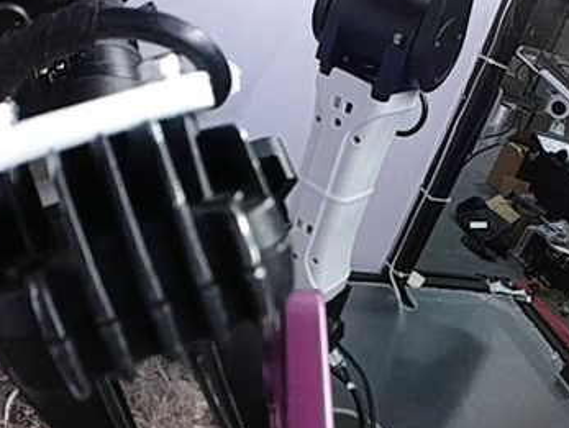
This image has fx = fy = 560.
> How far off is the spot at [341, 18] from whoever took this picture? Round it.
Around 37 centimeters
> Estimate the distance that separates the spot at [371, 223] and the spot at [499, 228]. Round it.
Around 264 centimeters
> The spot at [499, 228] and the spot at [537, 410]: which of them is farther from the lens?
The spot at [499, 228]
